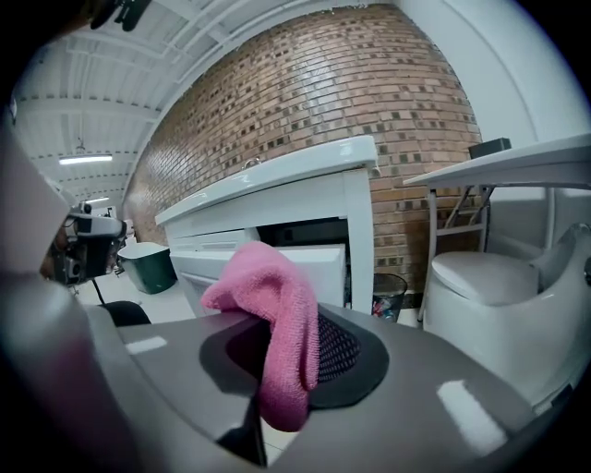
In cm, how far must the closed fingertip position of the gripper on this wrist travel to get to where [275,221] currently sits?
26.7

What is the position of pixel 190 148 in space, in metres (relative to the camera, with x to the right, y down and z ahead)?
(-1.067, -0.867, 1.066)

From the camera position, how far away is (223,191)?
35.4 cm

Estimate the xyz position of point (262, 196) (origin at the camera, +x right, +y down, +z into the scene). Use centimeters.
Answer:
(-8.9, -10.0, 35.0)

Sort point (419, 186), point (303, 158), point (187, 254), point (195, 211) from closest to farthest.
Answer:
1. point (187, 254)
2. point (303, 158)
3. point (195, 211)
4. point (419, 186)

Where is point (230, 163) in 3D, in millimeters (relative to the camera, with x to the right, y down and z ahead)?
(-500, -537, 922)

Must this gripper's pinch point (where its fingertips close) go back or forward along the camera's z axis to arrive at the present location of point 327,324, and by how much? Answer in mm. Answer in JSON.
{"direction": "back", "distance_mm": 27}

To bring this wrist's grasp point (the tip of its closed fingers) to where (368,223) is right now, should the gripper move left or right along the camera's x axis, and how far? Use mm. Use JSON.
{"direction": "right", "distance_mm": 154}

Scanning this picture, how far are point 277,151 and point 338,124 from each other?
38.6 cm

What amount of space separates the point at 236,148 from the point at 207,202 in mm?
732

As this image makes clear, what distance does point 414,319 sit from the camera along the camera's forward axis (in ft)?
1.90

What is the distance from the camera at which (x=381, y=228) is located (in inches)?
26.56

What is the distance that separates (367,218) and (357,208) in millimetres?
28

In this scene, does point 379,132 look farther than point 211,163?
No

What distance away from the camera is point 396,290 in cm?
67.2

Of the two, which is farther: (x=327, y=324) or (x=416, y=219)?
(x=416, y=219)

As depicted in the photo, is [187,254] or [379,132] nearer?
[187,254]

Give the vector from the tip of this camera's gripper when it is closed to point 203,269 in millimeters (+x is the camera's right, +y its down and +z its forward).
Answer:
(-117, -7, 56)

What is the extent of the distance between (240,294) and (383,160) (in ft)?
2.66

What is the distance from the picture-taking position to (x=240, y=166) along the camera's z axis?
89.6cm

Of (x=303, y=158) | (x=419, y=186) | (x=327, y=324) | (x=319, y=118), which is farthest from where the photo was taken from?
(x=319, y=118)

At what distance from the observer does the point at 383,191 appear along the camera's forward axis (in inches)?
24.85

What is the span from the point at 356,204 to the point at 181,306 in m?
1.77

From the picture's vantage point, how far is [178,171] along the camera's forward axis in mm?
1205

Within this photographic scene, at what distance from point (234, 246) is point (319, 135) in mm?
714

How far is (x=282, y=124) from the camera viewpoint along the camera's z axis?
0.73 metres

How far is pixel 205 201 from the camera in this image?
389mm
